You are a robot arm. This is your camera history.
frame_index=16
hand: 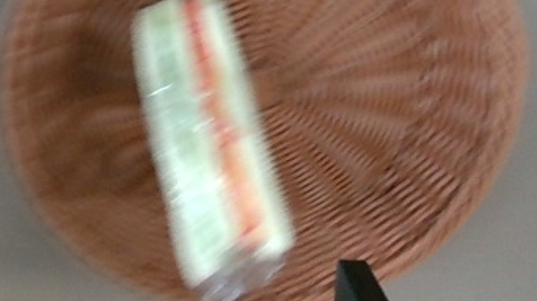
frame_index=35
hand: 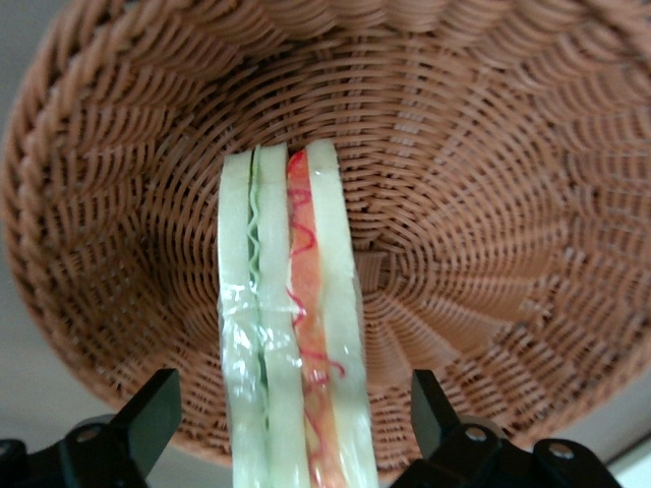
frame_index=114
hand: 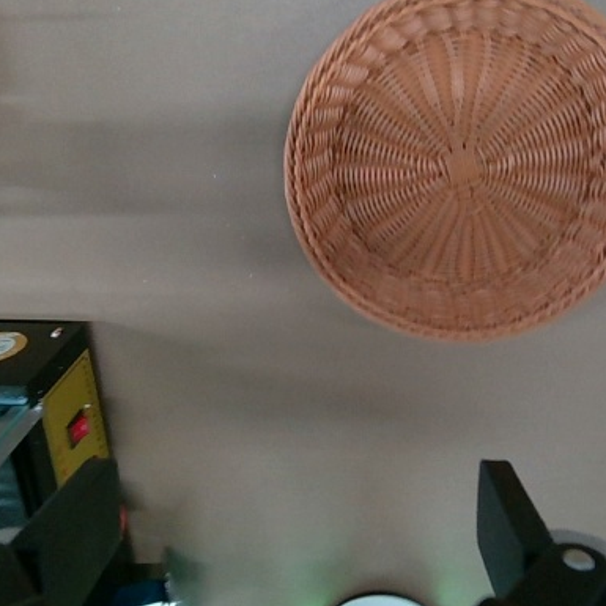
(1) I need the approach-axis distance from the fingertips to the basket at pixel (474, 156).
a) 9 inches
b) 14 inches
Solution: b) 14 inches
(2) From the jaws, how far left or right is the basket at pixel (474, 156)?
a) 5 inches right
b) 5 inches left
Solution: a) 5 inches right
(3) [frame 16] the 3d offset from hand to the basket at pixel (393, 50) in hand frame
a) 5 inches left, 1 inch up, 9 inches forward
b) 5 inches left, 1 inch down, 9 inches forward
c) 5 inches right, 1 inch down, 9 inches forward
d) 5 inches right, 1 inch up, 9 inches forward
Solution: d) 5 inches right, 1 inch up, 9 inches forward
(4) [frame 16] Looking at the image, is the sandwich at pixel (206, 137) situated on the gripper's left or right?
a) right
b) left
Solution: a) right
